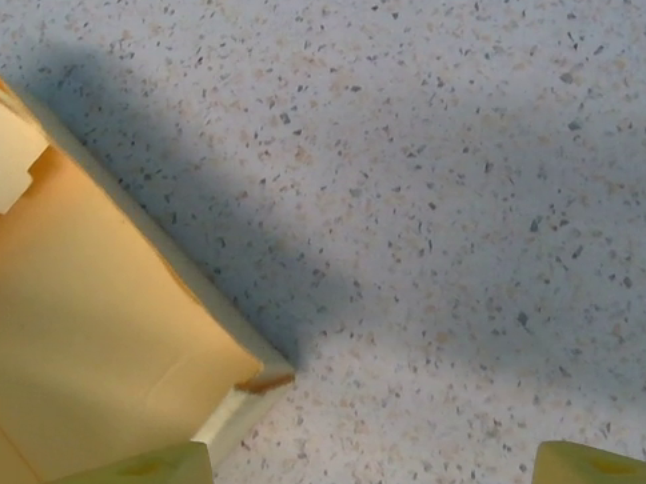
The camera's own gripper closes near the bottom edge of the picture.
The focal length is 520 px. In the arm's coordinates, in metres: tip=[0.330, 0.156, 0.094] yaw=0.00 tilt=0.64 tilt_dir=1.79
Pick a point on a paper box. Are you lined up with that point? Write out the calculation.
Paper box: at (90, 351)
Going straight down, the gripper lands at: (410, 416)
Gap right in the image ≈ -0.119 m
Gap up in the image ≈ 0.023 m
Image right, in the arm's axes = (cos(yaw), sin(yaw)) = (cos(0.00), sin(0.00)) = (1.000, 0.000)
Image up, in the arm's axes = (-sin(yaw), cos(yaw)) = (0.000, 1.000)
Move = gap right × image right + gap up × image up = -0.119 × (1.000, 0.000) + 0.023 × (0.000, 1.000) = (-0.119, 0.023) m
New position = tip + move = (0.330, 0.156) + (-0.119, 0.023) = (0.211, 0.179) m
Distance to move = √((-0.119)² + 0.023²) = 0.121 m
Lined up (within 0.02 m)? 0.121 ≥ 0.02, so no
